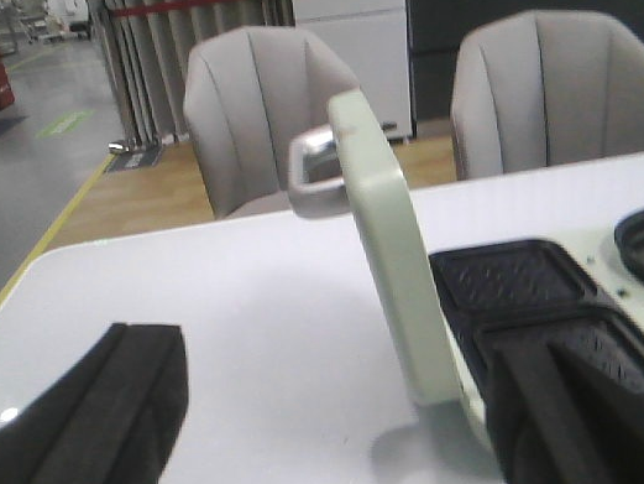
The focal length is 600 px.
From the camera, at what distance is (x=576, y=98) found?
4.347 ft

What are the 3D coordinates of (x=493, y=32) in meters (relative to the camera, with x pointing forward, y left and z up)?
(1.332, -0.381, 0.463)

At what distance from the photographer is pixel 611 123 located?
4.285 ft

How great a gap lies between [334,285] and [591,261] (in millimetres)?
274

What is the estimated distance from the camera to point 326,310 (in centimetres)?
64.6

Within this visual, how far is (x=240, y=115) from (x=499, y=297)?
126.5 cm

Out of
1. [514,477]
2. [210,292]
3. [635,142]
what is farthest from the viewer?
[635,142]

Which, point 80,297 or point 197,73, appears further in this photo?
point 197,73

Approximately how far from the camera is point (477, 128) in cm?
127.9

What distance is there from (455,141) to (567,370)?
4.021ft

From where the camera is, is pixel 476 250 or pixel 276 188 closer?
pixel 476 250

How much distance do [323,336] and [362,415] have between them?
121 millimetres

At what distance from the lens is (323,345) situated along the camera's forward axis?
0.59 m

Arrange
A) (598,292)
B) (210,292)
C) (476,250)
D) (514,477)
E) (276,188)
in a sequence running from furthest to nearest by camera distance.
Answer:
(276,188) → (210,292) → (476,250) → (598,292) → (514,477)

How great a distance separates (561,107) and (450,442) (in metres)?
1.08

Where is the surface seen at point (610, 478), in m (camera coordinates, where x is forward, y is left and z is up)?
(0.075, -0.036, -0.029)

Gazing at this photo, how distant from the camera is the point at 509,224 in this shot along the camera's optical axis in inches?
29.99

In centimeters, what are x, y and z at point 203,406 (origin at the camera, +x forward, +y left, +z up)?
(54.0, 10.4, -14.4)

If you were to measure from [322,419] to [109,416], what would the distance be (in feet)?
1.44

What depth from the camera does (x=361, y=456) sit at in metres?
0.46

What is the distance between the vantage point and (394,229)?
1.011 ft

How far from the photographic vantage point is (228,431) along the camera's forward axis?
0.51 m
